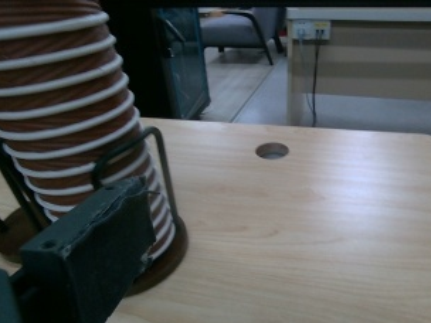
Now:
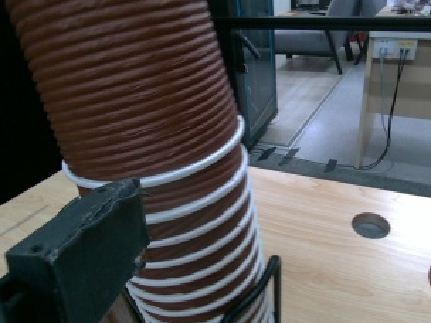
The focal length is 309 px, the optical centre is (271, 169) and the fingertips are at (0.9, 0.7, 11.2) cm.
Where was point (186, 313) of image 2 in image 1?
[58, 154]
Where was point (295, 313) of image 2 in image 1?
[198, 215]
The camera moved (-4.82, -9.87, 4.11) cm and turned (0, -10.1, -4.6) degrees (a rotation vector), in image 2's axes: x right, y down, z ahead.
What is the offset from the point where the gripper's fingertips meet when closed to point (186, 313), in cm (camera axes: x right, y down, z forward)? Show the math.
Match in image 1: (58, 154)
Lens distortion: small
With the camera's turn undone = (58, 154) rotated by (0, 10.1, 4.6) degrees = (132, 142)
Shift in y = 142 − 313 = -171 px
Pixels from centre = 142 − 169 = -27 px
Depth = (focal length × move down − pixels from centre × move ahead) ÷ shift = (309 × (-9.87) − (-27) × 4.11) ÷ (-171) = (-3049.83 − (-110.97)) ÷ (-171) = -2938.86 ÷ (-171) = 17.2 cm
Right of the camera = (x − centre x) × depth ÷ focal length = (186 − 271) × 17.2 ÷ 309 = -4.7 cm
Down from the camera = (y − centre y) × depth ÷ focal length = (313 − 169) × 17.2 ÷ 309 = 8.0 cm
From the fingertips = (right, down, depth) − fingertips = (-4.7, 8.0, 17.2) − (0.9, 0.7, 11.2) = (-5.6, 7.3, 6.0) cm
Would the fingertips close on that exact spot? no
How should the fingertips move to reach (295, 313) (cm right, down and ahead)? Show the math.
Match in image 1: (198, 215)
Lens distortion: small
With the camera's turn undone = (198, 215) rotated by (0, 10.1, 4.6) degrees = (250, 210)
Shift in y = 210 − 313 = -103 px
Pixels from centre = 210 − 169 = 41 px
Depth = (focal length × move down − pixels from centre × move ahead) ÷ shift = (309 × (-9.87) − 41 × 4.11) ÷ (-103) = (-3049.83 − 168.51) ÷ (-103) = -3218.34 ÷ (-103) = 31.2 cm
Right of the camera = (x − centre x) × depth ÷ focal length = (295 − 271) × 31.2 ÷ 309 = 2.4 cm
Down from the camera = (y − centre y) × depth ÷ focal length = (313 − 169) × 31.2 ÷ 309 = 14.5 cm
From the fingertips = (right, down, depth) − fingertips = (2.4, 14.5, 31.2) − (0.9, 0.7, 11.2) = (1.5, 13.8, 20.0) cm
Would the fingertips close on that exact spot? no
